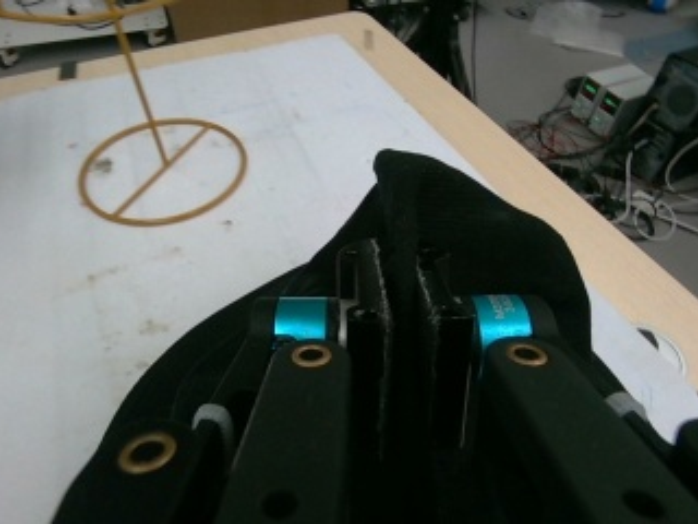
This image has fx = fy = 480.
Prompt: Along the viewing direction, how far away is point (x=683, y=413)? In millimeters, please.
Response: Roughly 322mm

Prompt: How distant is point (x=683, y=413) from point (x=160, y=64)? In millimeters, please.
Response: Roughly 663mm

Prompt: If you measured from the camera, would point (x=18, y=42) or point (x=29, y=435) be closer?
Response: Point (x=29, y=435)

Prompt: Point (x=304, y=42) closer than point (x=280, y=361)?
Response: No

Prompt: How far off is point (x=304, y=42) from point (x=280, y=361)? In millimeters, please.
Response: Roughly 659mm

